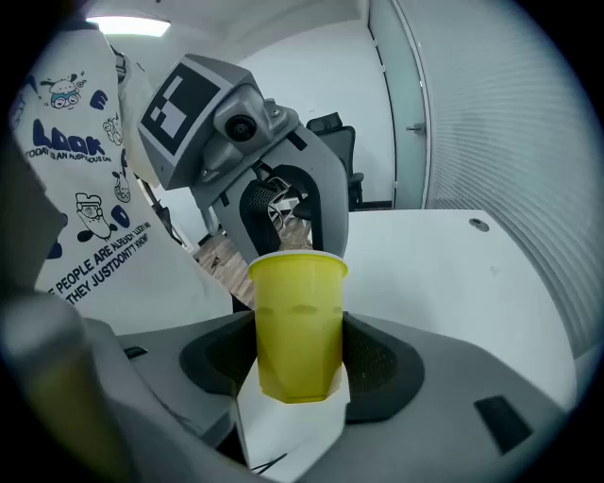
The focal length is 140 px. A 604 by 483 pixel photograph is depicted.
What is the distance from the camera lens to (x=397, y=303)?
0.616ft

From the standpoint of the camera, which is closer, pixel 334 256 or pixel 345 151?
pixel 334 256

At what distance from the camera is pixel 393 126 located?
116.9cm

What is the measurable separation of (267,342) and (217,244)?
2382 millimetres

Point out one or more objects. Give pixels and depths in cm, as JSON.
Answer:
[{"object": "yellow cup", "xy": [297, 326], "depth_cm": 7.7}]

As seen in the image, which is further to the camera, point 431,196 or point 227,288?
point 227,288

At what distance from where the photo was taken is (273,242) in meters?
0.119

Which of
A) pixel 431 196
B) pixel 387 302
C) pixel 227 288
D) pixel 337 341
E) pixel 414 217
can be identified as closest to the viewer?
pixel 337 341

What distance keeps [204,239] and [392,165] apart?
3.060 meters

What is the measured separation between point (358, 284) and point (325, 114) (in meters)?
1.903

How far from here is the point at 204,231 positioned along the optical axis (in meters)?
2.216

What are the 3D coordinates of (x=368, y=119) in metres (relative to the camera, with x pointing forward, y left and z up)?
(1.222, -0.728, 1.349)

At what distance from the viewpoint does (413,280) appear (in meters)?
0.207

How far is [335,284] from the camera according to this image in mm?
95

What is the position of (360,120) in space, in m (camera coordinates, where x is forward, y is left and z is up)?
(1.257, -0.650, 1.351)

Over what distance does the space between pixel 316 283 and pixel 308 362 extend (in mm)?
50

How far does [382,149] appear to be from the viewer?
4.509ft

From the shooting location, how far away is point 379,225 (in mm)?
351
